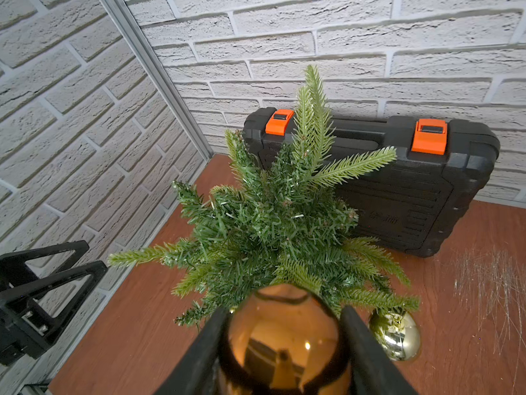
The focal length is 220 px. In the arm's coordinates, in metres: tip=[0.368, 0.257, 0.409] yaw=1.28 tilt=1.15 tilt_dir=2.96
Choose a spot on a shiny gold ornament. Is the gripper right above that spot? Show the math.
Shiny gold ornament: at (394, 335)
Where the gripper would land: (336, 368)
Gap right in the image: about 0.075 m
Gap up in the image: about 0.018 m
Image right, in the arm's axes = (cos(yaw), sin(yaw)) = (cos(1.28), sin(1.28)) = (0.287, 0.958)
Image up, in the arm's axes = (-sin(yaw), cos(yaw)) = (-0.958, 0.287)
Move = gap right * image right + gap up * image up = 0.075 * (0.287, 0.958) + 0.018 * (-0.958, 0.287) = (0.004, 0.077) m
New position = tip + move = (0.368, 0.257) + (0.004, 0.077) = (0.372, 0.334) m
Length of the move = sqrt(0.004^2 + 0.077^2) = 0.077 m
Lined up (within 0.02 m)? 0.077 >= 0.02, so no
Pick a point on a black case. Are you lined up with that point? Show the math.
Black case: at (425, 191)
Where the gripper would land: (336, 368)
Gap right in the image: about 0.160 m
Gap up in the image: about 0.181 m
Image right, in the arm's axes = (cos(yaw), sin(yaw)) = (cos(1.28), sin(1.28)) = (0.287, 0.958)
Image up, in the arm's axes = (-sin(yaw), cos(yaw)) = (-0.958, 0.287)
Move = gap right * image right + gap up * image up = 0.160 * (0.287, 0.958) + 0.181 * (-0.958, 0.287) = (-0.127, 0.205) m
New position = tip + move = (0.368, 0.257) + (-0.127, 0.205) = (0.241, 0.462) m
Length of the move = sqrt((-0.127)^2 + 0.205^2) = 0.241 m
Lined up (within 0.02 m)? 0.241 >= 0.02, so no
